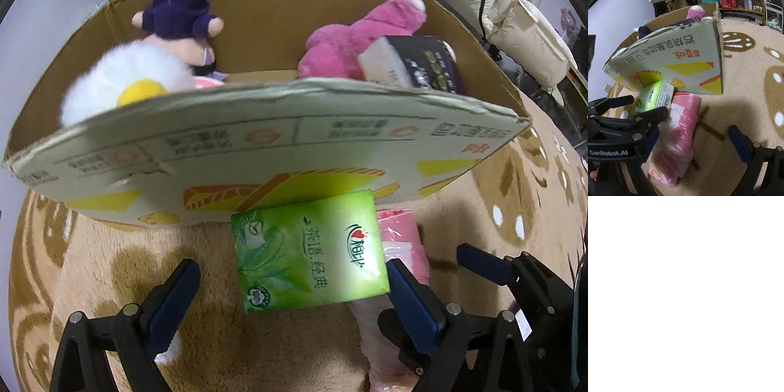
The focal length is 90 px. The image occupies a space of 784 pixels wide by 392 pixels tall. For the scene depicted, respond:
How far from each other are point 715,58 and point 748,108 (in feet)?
0.273

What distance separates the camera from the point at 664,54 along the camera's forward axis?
0.274ft

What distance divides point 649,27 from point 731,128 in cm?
27.3

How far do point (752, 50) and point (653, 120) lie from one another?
229 mm

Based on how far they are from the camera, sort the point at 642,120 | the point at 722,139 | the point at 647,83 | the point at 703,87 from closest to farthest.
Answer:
the point at 642,120 → the point at 722,139 → the point at 703,87 → the point at 647,83

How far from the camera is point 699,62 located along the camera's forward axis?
8.5cm

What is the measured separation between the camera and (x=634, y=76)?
0.138 metres

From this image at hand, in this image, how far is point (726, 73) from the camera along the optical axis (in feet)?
0.476

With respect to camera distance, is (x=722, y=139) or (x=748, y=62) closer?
(x=722, y=139)

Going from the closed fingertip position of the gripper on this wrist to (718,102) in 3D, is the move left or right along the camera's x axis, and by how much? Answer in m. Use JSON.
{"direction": "right", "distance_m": 0.034}

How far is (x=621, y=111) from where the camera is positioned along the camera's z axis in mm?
197

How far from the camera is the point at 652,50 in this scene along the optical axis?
0.260 ft

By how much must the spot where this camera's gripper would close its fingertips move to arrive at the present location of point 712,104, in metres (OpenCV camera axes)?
(0.025, -0.030, 0.002)

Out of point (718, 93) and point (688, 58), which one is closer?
point (688, 58)

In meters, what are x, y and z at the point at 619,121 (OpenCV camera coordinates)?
(-0.059, 0.020, 0.065)

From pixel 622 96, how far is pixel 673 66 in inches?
8.75

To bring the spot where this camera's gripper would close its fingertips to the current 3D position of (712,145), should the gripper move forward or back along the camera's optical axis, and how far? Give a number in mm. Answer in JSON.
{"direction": "back", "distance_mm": 27}

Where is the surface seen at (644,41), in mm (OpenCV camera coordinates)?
(-40, -52, 68)

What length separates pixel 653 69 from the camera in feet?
0.358

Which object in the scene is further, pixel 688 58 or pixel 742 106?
pixel 742 106

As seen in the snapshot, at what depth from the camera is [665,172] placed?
86 mm

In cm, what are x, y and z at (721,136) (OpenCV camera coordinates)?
(4.4, 4.8, 10.3)

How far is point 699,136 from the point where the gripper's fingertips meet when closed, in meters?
0.019

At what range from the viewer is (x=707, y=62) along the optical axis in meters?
0.083

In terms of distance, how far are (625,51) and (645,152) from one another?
10.5 cm

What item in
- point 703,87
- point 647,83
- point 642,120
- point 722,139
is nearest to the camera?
point 642,120

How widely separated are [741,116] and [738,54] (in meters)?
0.133
